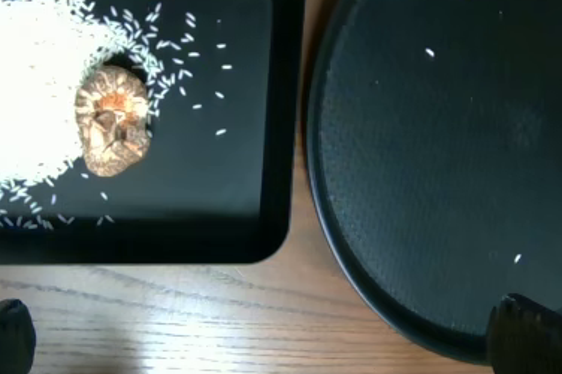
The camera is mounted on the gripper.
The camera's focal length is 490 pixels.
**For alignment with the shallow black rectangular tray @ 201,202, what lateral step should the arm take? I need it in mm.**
40 mm to the left.

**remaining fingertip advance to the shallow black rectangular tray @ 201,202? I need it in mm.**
204 mm.

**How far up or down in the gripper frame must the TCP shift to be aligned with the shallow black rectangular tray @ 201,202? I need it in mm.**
100 mm down.

